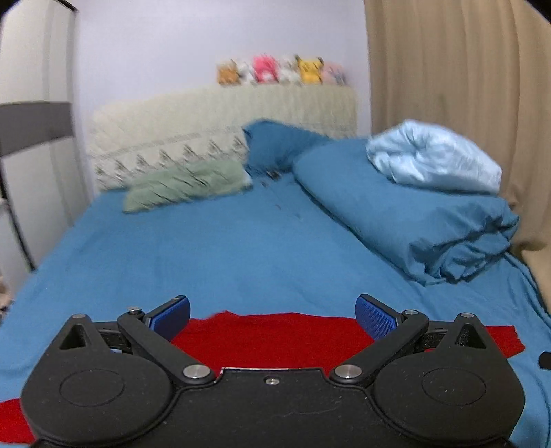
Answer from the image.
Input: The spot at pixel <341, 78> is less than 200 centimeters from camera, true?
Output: Yep
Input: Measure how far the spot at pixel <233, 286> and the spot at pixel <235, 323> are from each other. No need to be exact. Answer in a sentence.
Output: In the real scene, the spot at pixel <233, 286> and the spot at pixel <235, 323> are separated by 13 centimeters, point to point.
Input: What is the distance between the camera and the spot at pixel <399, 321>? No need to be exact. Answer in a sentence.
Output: Looking through the camera, the spot at pixel <399, 321> is about 9 centimeters away.
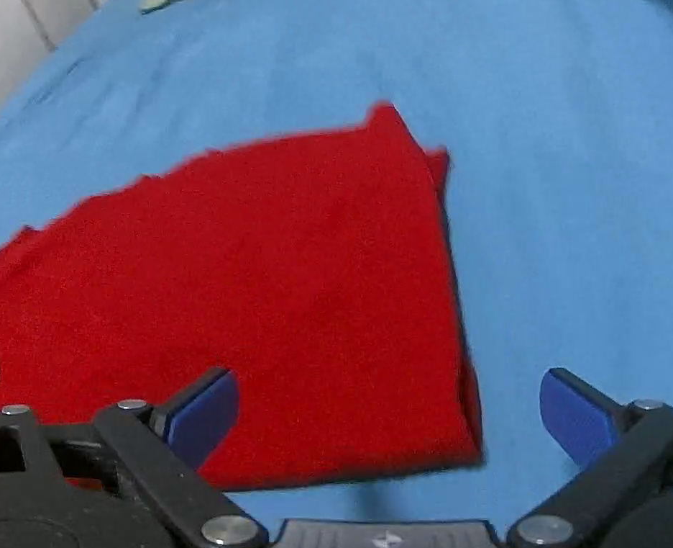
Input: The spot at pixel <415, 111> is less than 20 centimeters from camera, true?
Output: Nope
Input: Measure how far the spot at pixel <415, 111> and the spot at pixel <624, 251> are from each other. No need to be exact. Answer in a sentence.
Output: In the real scene, the spot at pixel <415, 111> and the spot at pixel <624, 251> are separated by 24 centimeters, point to point.
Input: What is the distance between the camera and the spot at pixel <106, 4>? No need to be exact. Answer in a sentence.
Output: Looking through the camera, the spot at pixel <106, 4> is about 138 centimeters away.
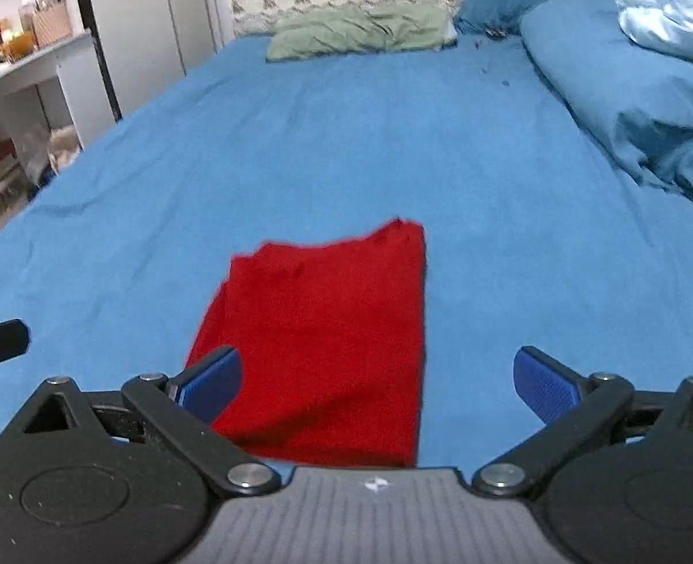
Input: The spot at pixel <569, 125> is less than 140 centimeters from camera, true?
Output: Yep
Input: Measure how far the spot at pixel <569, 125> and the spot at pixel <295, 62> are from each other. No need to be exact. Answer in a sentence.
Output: In the real scene, the spot at pixel <569, 125> and the spot at pixel <295, 62> are separated by 101 centimeters, point to point.
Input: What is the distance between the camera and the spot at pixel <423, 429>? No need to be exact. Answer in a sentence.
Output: Looking through the camera, the spot at pixel <423, 429> is about 36 centimeters away.
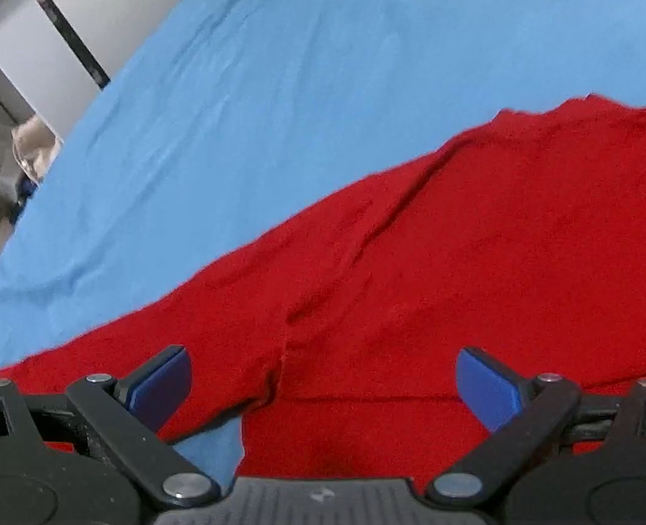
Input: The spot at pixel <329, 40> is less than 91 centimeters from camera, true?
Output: Yep
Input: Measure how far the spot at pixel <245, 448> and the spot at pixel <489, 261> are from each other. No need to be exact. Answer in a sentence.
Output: In the real scene, the spot at pixel <245, 448> and the spot at pixel <489, 261> are separated by 21 centimeters, point to point.
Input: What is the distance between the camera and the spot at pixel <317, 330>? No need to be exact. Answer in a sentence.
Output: Looking through the camera, the spot at pixel <317, 330> is about 33 centimeters away.
